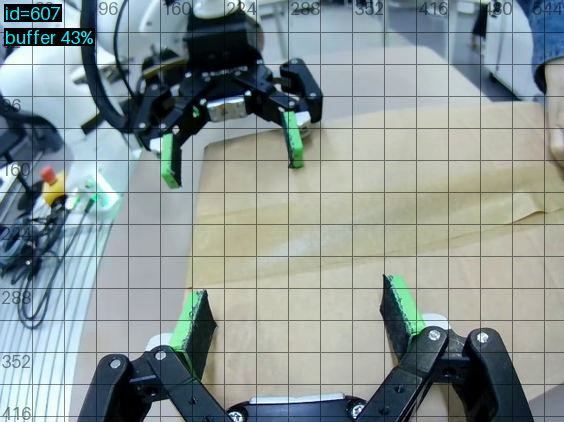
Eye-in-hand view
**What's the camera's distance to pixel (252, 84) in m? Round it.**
0.24 m

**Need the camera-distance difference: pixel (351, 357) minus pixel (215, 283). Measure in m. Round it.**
-0.04 m

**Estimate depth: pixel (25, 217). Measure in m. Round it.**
0.60 m

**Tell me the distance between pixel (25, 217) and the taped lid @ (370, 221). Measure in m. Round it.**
0.79 m

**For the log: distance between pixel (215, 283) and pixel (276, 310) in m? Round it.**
0.04 m

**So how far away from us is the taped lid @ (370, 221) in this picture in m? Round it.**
0.18 m

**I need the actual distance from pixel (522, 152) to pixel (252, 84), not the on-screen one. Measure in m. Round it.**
0.23 m

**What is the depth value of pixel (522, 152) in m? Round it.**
0.21 m

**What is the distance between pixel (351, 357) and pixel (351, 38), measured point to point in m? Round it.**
3.27 m

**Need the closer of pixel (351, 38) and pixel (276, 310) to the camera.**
pixel (276, 310)

